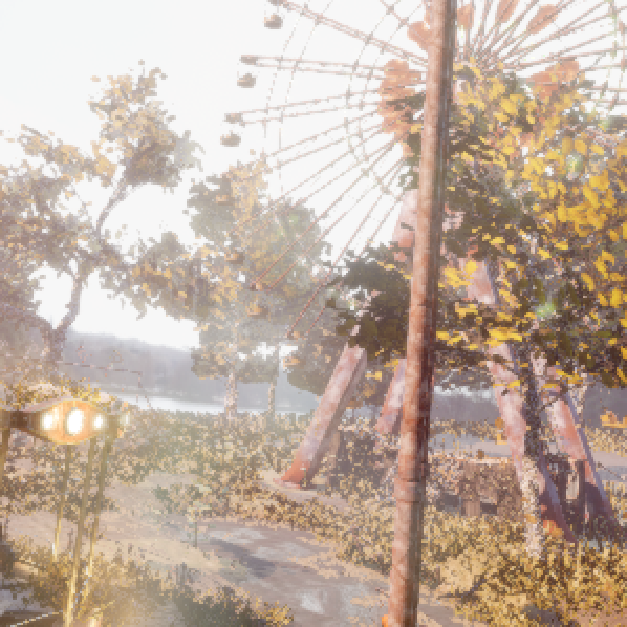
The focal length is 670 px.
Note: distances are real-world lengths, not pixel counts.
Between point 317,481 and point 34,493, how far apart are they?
2196cm

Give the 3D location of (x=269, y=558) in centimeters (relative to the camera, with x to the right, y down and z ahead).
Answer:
(-188, 913, 2575)

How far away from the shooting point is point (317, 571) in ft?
82.4

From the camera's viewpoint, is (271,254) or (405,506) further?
(271,254)

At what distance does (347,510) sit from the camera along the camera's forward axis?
126 feet

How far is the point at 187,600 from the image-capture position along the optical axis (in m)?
16.3

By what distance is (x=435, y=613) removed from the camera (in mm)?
22459

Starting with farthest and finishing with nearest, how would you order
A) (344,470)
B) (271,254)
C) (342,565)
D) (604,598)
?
(271,254), (344,470), (342,565), (604,598)

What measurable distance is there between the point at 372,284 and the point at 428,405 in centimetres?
2010

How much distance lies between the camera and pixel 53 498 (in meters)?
26.0

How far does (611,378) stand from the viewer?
24362 millimetres

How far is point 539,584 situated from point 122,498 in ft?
56.0

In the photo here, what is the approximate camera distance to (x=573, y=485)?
41.5 m

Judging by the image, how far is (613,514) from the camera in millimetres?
42678

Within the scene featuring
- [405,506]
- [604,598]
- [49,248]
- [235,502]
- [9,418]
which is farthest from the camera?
[49,248]

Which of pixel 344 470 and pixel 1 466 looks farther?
pixel 344 470

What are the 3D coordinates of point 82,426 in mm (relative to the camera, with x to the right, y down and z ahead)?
(-3433, 1675, 9532)

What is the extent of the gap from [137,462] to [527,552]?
2176 cm

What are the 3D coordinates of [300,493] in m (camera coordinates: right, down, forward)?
(-1.12, 10.59, 40.84)

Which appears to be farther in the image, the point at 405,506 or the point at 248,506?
the point at 248,506

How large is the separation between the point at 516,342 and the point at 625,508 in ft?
75.3

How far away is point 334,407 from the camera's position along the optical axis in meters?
43.3

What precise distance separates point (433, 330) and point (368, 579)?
20080 mm
